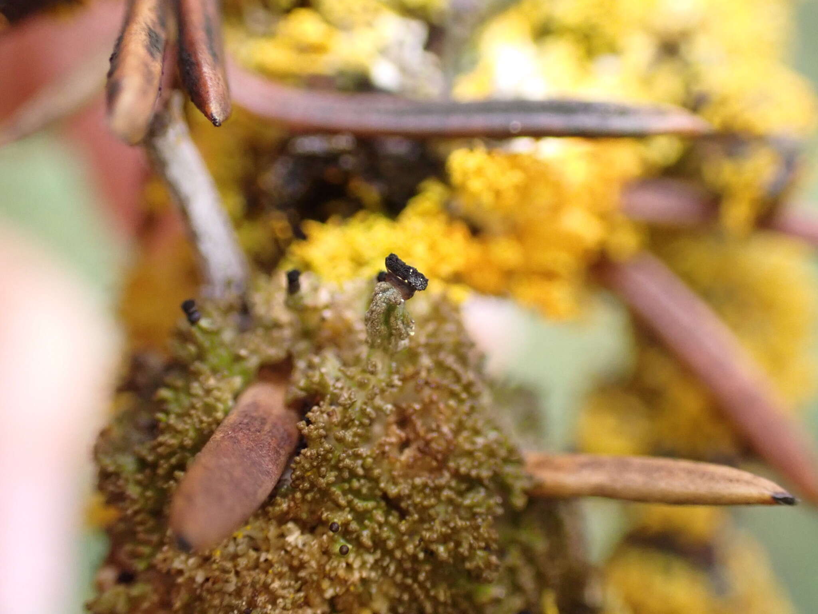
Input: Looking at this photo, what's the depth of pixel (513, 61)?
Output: 0.026 meters
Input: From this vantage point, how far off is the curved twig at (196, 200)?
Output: 0.022 meters
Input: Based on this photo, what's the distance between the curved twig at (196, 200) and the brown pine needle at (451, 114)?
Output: 0.007 meters
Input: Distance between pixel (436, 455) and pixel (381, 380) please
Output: 0.002 meters
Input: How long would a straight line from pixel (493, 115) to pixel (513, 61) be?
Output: 0.004 meters
